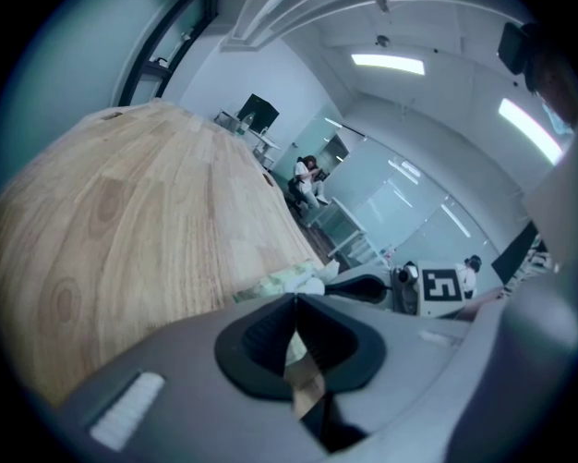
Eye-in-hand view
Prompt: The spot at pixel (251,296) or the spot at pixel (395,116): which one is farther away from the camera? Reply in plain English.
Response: That would be the spot at pixel (395,116).

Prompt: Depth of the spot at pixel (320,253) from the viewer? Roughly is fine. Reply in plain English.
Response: 2.2 m or so.

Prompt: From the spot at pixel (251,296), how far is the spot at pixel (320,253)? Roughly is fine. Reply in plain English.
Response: About 2.2 m, straight-line.

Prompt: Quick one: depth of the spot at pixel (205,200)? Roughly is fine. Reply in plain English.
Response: 0.3 m.

